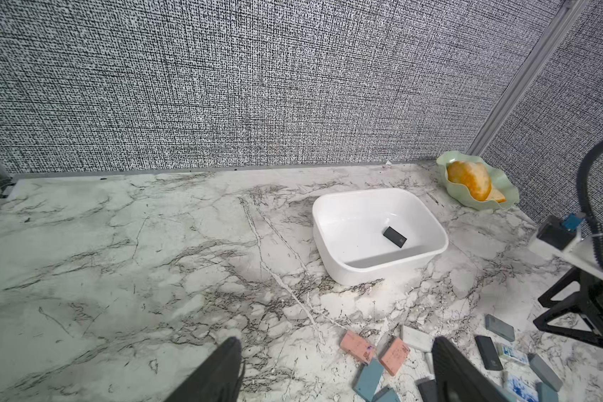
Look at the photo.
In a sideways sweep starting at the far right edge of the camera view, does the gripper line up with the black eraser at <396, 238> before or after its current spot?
before

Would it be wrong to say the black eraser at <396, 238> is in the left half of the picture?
yes

